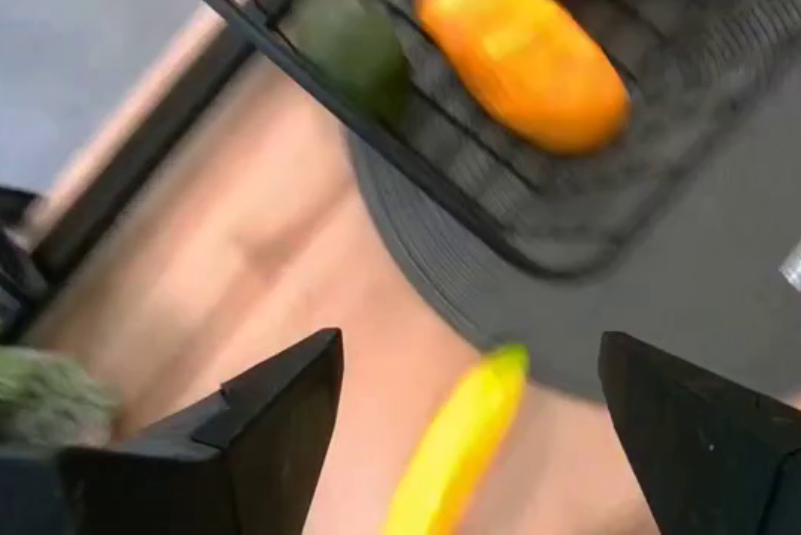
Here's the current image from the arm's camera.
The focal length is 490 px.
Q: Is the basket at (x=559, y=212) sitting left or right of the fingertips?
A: right
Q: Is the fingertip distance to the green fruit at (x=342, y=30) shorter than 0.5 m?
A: yep
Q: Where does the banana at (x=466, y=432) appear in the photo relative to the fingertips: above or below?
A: below
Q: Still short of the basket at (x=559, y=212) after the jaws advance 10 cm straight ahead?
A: yep
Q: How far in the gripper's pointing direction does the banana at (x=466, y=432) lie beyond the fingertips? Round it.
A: 0.10 m
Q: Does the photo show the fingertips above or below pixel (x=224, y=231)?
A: below
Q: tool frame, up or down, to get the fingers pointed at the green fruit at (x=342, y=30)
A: up
